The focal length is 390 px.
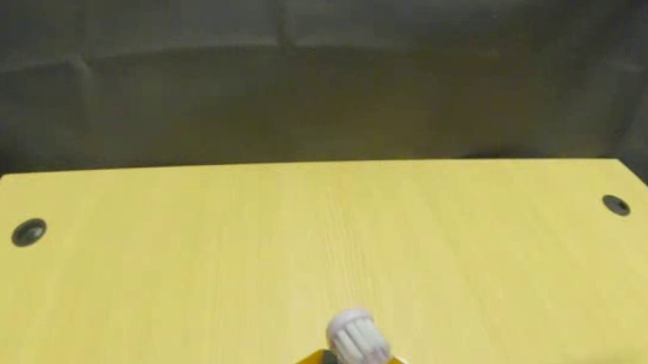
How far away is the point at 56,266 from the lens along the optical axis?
0.400 metres

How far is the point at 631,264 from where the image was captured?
0.416 m

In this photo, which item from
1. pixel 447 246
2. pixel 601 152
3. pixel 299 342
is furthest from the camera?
pixel 601 152

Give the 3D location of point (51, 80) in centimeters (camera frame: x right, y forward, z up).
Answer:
(-48.6, 54.0, 21.0)

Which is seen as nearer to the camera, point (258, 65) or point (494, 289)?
point (494, 289)

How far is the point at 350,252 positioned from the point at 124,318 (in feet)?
0.910

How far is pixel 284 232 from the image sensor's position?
0.492 m

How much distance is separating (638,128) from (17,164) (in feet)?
4.457

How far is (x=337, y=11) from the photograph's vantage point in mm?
521

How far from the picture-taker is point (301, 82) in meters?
0.585

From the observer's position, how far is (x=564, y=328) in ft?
1.094

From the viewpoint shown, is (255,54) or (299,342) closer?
(299,342)

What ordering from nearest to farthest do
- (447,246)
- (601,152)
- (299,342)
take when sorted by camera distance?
1. (299,342)
2. (447,246)
3. (601,152)

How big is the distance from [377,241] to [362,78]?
0.949ft

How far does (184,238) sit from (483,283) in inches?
14.70

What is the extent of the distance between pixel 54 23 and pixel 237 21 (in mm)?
327

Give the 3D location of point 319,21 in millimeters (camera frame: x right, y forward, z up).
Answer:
(-9, 529, 272)

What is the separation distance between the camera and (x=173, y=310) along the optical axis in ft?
1.192

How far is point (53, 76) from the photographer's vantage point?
536 mm

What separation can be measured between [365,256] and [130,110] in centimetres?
46.8

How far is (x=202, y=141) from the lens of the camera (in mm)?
639

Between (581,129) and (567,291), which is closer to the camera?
(567,291)

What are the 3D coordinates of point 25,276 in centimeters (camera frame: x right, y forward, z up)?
(-38.8, 37.5, -13.4)
